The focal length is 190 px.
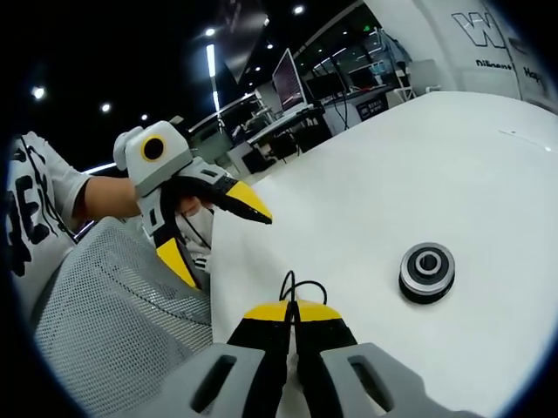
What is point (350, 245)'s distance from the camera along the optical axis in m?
0.171

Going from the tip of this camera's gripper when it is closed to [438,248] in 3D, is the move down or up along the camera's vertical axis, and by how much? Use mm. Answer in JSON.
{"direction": "up", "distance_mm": 37}

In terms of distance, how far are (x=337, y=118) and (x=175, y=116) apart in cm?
397.3

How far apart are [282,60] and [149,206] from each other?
2.344ft

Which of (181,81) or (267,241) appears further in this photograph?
(181,81)

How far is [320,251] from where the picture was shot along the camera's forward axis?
184 millimetres

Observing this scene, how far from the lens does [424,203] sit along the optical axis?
15.6 centimetres

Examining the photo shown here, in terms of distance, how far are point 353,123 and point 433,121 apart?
1657mm

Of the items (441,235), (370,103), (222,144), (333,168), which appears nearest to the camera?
(441,235)

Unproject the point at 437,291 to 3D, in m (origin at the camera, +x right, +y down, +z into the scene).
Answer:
(0.093, 0.048, 0.078)

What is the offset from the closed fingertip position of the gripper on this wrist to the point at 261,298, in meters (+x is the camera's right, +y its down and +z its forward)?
(-0.030, 0.022, 0.044)

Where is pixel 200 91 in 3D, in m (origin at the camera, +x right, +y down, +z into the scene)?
(-1.974, -2.789, 3.164)

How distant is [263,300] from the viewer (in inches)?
6.50

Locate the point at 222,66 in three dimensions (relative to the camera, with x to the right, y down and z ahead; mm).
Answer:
(-1309, -2997, 2695)

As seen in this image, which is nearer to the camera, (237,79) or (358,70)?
(237,79)

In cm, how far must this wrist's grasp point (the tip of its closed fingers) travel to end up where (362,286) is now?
5.5

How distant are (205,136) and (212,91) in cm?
134.4

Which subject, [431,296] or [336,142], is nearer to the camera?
[431,296]

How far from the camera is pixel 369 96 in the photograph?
158.2 cm

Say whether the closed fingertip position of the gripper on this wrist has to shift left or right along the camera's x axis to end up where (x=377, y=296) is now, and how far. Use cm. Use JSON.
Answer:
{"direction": "right", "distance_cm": 6.2}

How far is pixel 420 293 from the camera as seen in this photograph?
0.283 feet

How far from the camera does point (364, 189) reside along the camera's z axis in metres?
0.232

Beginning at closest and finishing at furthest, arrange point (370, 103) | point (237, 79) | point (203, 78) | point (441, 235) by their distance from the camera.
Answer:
point (441, 235)
point (237, 79)
point (370, 103)
point (203, 78)

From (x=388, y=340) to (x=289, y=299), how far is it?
0.092 meters

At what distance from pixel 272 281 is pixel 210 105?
17.597 ft

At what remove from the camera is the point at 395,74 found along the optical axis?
57.12 inches

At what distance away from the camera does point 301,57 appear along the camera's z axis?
3250 mm
